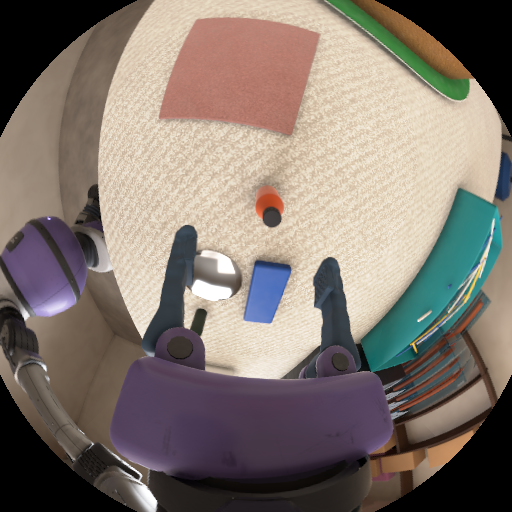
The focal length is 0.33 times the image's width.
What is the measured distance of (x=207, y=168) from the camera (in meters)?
0.293

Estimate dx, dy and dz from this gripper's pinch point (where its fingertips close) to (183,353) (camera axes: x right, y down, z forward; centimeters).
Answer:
(-2.8, 3.3, -8.9)

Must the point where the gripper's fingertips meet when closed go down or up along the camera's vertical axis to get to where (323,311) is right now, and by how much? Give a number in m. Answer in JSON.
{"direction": "down", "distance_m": 0.037}

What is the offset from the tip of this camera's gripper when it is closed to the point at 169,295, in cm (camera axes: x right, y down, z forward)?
(-4.3, 1.8, -6.7)

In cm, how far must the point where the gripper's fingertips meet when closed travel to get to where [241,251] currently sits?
26.1

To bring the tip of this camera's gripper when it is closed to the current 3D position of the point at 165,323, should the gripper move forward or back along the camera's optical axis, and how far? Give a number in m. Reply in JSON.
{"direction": "back", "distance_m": 0.079}

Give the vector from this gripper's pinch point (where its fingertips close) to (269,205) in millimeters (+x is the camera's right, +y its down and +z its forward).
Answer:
(15, -68, 87)

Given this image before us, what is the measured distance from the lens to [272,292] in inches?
16.69

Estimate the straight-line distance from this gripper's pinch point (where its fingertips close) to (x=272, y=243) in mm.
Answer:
249

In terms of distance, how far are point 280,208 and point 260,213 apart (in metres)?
0.029

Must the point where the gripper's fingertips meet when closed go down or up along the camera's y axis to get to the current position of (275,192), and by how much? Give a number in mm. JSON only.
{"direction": "up", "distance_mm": 101}

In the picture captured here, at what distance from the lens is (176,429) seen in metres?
0.020

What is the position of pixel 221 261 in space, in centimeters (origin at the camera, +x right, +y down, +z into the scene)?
(-8.2, 1.3, 39.7)

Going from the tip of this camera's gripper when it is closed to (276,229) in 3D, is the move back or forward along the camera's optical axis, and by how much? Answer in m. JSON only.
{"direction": "forward", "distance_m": 0.227}

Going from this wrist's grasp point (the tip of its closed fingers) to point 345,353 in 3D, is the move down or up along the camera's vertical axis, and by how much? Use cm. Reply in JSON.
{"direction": "down", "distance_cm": 4.4}

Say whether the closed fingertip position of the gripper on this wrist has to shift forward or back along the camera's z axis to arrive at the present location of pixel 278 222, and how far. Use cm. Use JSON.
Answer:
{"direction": "forward", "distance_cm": 7.1}

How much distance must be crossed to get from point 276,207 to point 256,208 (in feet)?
0.112

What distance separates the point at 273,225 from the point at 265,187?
11.6 cm

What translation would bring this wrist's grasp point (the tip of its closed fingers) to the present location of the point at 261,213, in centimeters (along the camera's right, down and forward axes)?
(0.4, -5.9, 9.8)

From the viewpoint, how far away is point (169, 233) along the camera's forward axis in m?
0.369
